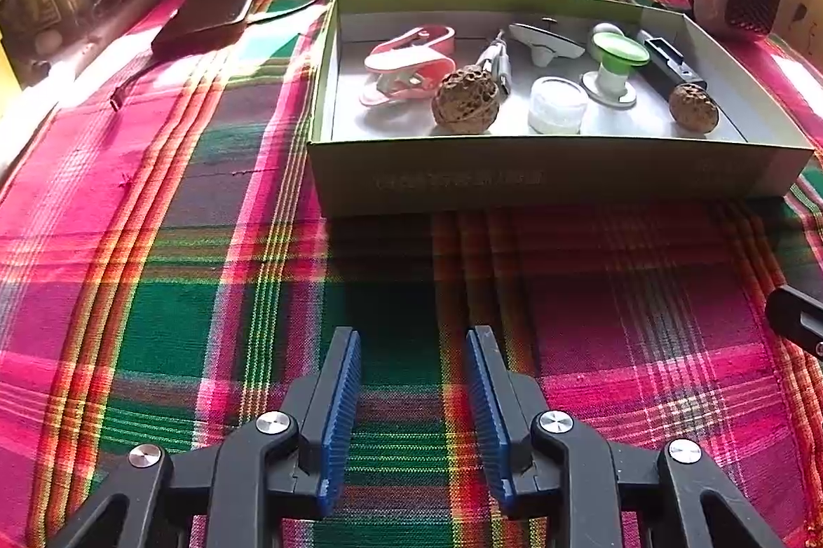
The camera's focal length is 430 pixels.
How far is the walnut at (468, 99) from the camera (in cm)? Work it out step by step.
Actual span ≈ 2.8 cm
Edge pixels: (432, 99), (497, 99)
Apparent span = 497 - 432 = 65 px
Depth = focal length × actual span / apparent span = 430 × 2.8 / 65 = 18.5 cm
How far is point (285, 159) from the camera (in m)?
0.18
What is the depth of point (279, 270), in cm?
14.7
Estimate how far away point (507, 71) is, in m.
0.21
